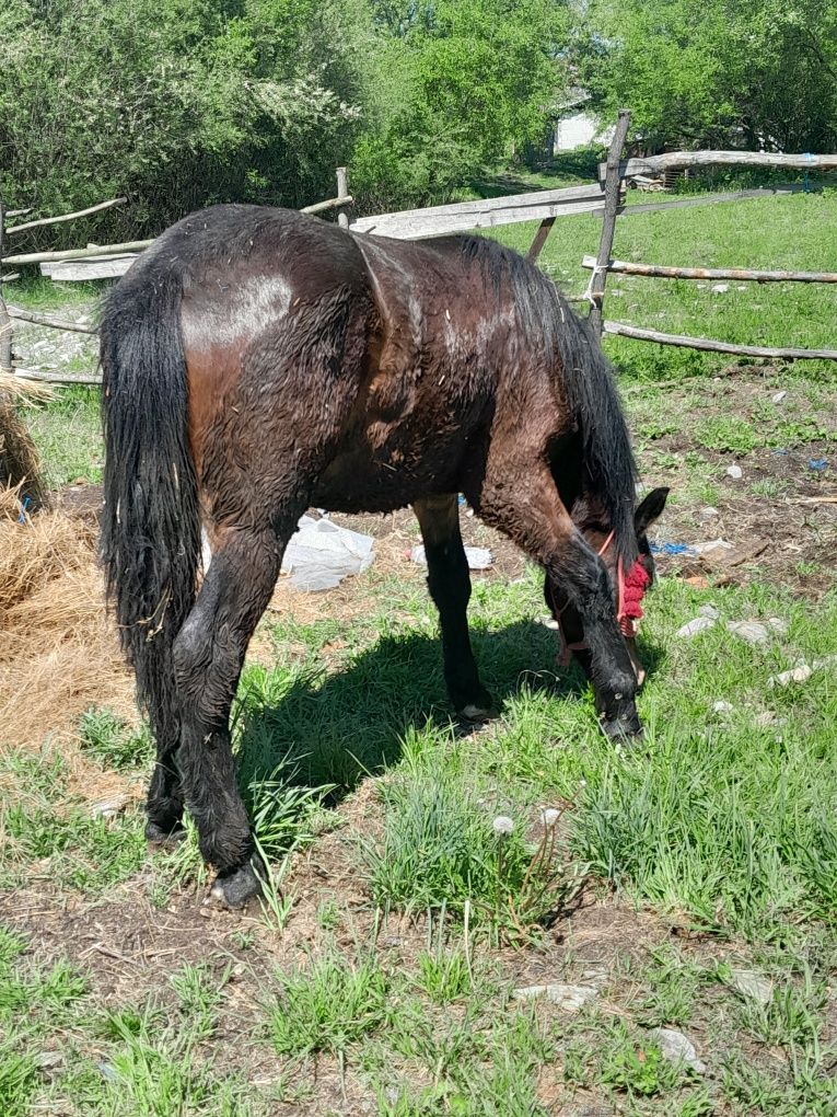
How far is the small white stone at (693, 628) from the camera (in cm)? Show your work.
Edges: (678, 637), (714, 618)
Real size ≈ 19.9 cm
Apparent size = sqrt((714 - 678)^2 + (637 - 618)^2) = 41 px
Focal length ≈ 960 px
Depth = focal length * real size / apparent size = 960 * 19.9 / 41 = 466.0 cm
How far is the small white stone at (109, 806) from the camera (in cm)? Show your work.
Edges: (90, 812), (128, 800)
Real size ≈ 14.3 cm
Apparent size = sqrt((128 - 90)^2 + (812 - 800)^2) = 40 px
Depth = focal length * real size / apparent size = 960 * 14.3 / 40 = 343.2 cm
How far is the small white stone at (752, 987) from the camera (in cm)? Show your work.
Edges: (731, 974), (773, 996)
Real size ≈ 12.6 cm
Apparent size = sqrt((773 - 731)^2 + (996 - 974)^2) = 47 px
Depth = focal length * real size / apparent size = 960 * 12.6 / 47 = 257.4 cm
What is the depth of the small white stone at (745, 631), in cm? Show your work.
Edges: (728, 630), (769, 633)
Real size ≈ 19.8 cm
Apparent size = sqrt((769 - 728)^2 + (633 - 630)^2) = 41 px
Depth = focal length * real size / apparent size = 960 * 19.8 / 41 = 463.6 cm
